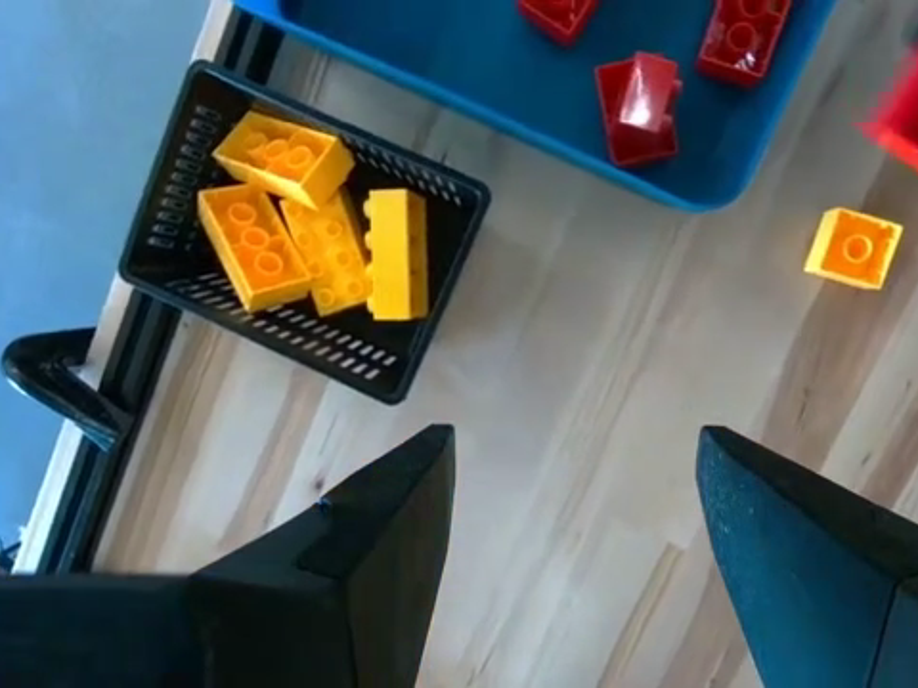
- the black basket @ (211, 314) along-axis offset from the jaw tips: 0.19 meters
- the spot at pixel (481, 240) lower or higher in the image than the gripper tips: higher
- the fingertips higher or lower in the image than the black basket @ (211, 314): lower
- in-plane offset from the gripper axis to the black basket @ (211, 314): left 0.17 meters and down 0.03 meters
